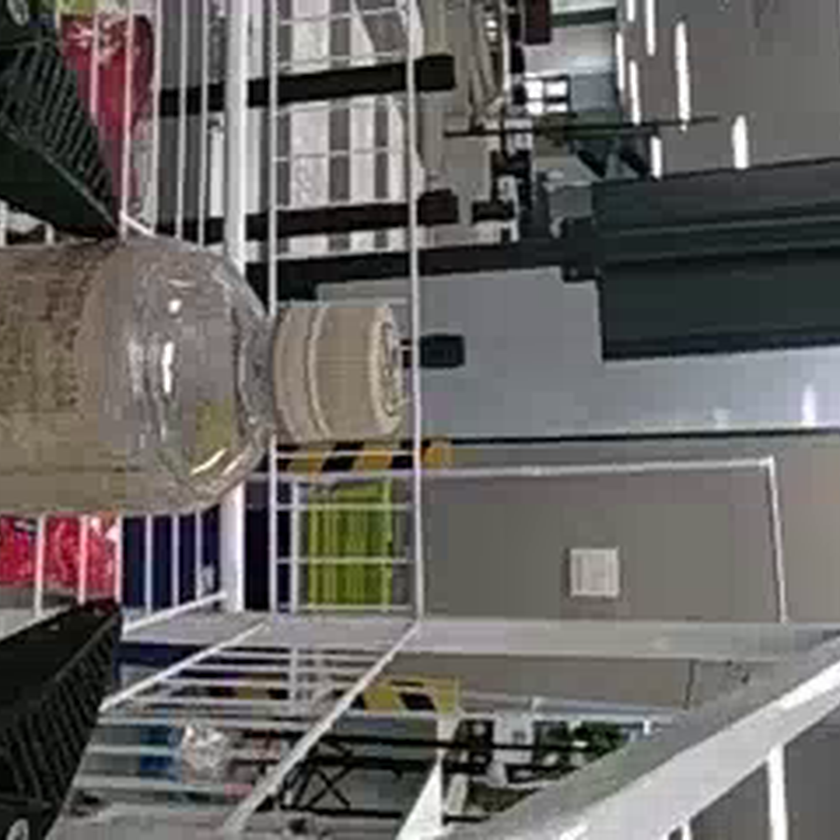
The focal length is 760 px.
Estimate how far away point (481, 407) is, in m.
2.11
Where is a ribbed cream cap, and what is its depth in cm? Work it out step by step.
Location: (337, 341)
Opposite edges: (334, 307), (342, 440)
Size in pixels = √((342 - 334)² + (440 - 307)²) = 133 px
Physical size ≈ 2.8 cm
Distance from the camera = focal length × physical size / size in pixels = 760 × 2.8 / 133 = 16.0 cm
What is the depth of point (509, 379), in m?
2.11
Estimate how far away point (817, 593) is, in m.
1.86
